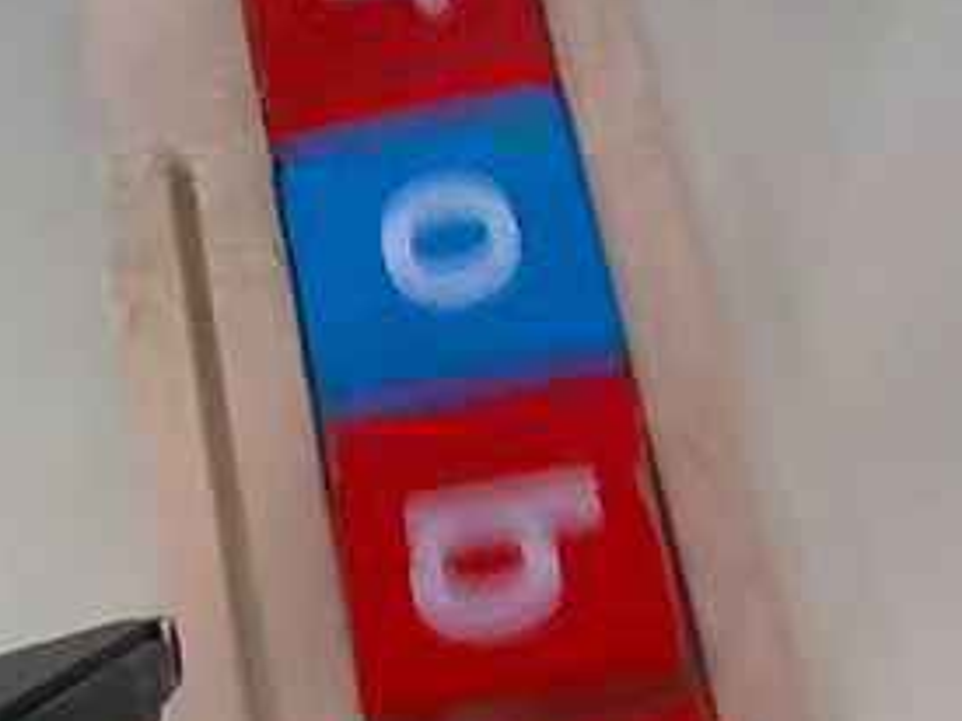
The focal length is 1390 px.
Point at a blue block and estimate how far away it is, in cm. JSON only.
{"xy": [453, 281], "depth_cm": 13.9}
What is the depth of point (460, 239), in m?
0.14
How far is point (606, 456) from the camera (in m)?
0.13
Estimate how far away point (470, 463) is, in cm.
13.2
